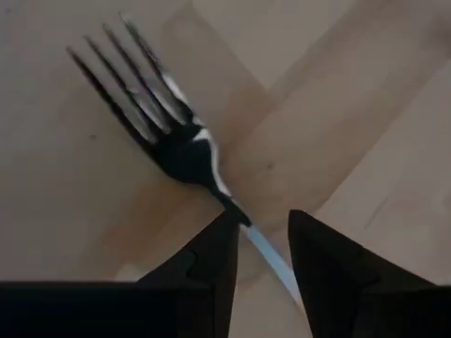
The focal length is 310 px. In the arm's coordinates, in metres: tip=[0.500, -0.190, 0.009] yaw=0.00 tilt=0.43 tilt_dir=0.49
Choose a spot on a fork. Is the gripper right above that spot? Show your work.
Fork: pixel (176, 141)
Spot straight below the gripper: (252, 214)
Offset right in the image ≈ -0.030 m
Offset up in the image ≈ 0.030 m
Image right, in the arm's axes = (cos(yaw), sin(yaw)) = (cos(0.00), sin(0.00)) = (1.000, 0.000)
Image up, in the arm's axes = (-sin(yaw), cos(yaw)) = (0.000, 1.000)
Move = offset right × image right + offset up × image up = -0.030 × (1.000, 0.000) + 0.030 × (0.000, 1.000) = (-0.030, 0.030) m
Target = tip + move = (0.500, -0.190) + (-0.030, 0.030) = (0.470, -0.160) m
Distance to move = √((-0.030)² + 0.030²) = 0.042 m
Lined up (within 0.02 m)? 0.042 ≥ 0.02, so no
